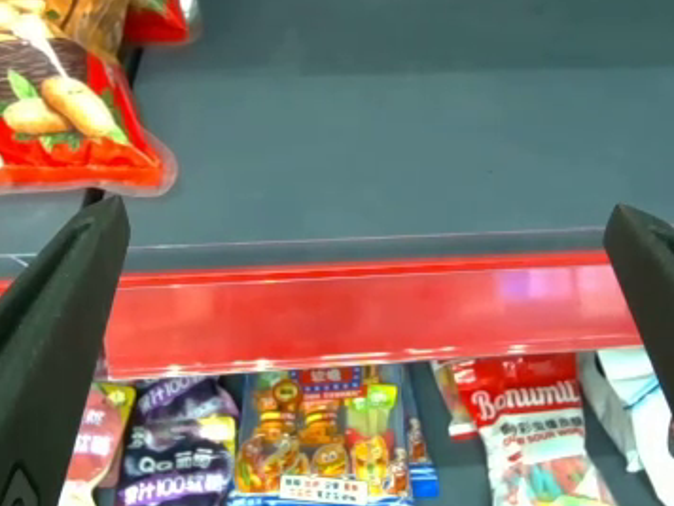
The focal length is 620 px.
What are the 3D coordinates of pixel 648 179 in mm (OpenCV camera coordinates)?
(131, -31, 262)

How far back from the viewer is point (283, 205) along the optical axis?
0.245 meters

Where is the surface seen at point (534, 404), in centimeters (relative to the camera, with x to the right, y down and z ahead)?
(18.9, 14.5, 59.7)

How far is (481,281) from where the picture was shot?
22.8cm

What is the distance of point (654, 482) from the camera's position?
1.844ft

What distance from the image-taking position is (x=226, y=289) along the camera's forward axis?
8.67 inches

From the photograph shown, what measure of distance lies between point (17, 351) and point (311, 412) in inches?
20.09

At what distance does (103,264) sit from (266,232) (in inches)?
4.76

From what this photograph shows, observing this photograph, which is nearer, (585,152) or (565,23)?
(585,152)

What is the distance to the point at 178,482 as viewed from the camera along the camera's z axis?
553 mm

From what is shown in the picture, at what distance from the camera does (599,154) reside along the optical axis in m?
0.274

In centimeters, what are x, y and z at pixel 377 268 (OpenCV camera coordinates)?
(1.5, 0.6, 22.4)

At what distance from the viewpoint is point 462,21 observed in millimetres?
365

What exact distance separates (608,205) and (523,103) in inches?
3.07

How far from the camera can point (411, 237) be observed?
0.229m

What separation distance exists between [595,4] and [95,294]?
376 mm

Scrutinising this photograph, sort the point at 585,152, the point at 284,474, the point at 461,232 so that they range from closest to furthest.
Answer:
the point at 461,232
the point at 585,152
the point at 284,474

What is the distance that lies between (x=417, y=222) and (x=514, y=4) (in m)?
0.216

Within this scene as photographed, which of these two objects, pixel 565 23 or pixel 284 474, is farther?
pixel 284 474

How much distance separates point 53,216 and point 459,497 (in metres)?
0.455

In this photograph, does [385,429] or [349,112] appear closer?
[349,112]

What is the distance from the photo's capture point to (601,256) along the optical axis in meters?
0.232

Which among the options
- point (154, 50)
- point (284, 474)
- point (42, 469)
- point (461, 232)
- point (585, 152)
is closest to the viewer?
point (42, 469)
